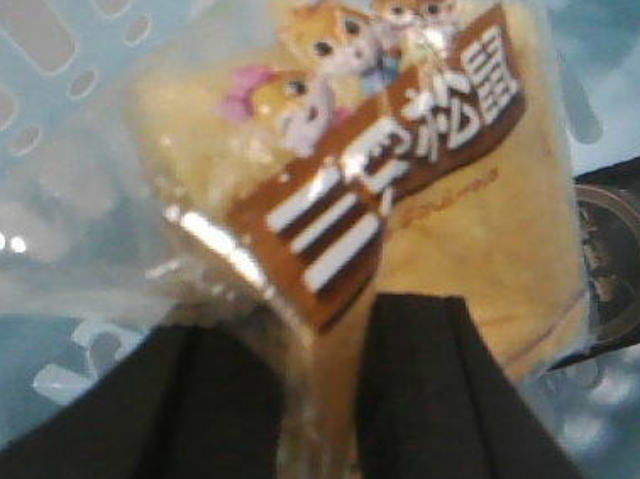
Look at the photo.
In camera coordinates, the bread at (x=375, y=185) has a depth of 0.112 m.
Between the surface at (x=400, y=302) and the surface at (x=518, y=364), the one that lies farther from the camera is the surface at (x=518, y=364).
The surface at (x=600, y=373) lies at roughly 0.270 m from the camera.
